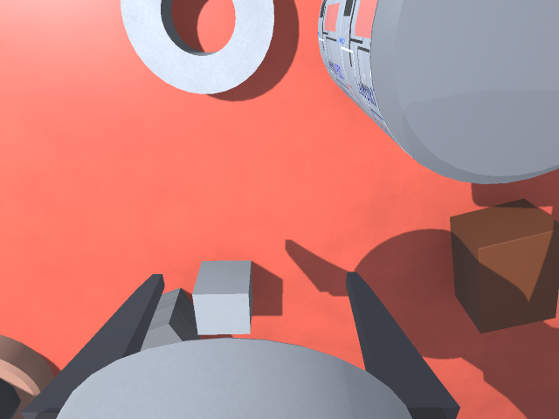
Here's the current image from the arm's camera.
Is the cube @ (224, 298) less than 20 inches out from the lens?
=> Yes
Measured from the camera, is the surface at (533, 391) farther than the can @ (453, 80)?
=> Yes
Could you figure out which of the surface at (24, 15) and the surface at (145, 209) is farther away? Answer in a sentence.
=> Of the surface at (24, 15) and the surface at (145, 209), the one farther from the camera is the surface at (145, 209).
